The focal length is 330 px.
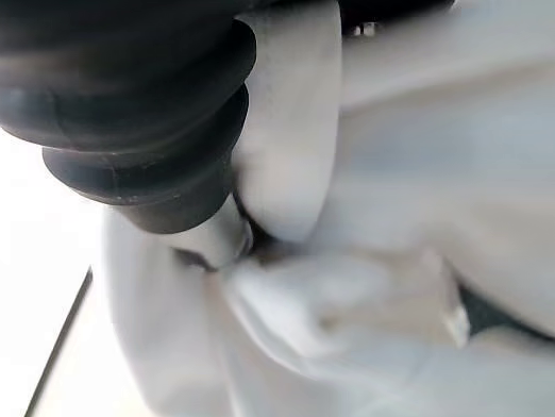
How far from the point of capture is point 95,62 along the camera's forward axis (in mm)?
48

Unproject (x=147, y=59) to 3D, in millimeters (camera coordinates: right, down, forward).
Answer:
(-20, -23, 52)

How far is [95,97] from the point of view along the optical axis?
0.05 metres

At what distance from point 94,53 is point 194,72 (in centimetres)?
1.5

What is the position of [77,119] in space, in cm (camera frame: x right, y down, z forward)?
(-3.3, -1.5, 5.4)

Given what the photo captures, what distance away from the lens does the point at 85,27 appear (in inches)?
2.55

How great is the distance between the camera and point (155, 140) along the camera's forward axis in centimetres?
6.2

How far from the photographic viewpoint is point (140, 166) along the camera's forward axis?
63 millimetres

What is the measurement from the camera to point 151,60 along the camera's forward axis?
0.175 ft

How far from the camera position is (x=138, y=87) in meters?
0.05

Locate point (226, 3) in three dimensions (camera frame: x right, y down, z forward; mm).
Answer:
(-8, -33, 55)

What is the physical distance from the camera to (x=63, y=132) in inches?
2.09

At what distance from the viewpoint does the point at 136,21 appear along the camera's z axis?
0.189 feet

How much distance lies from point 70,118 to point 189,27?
0.02 meters
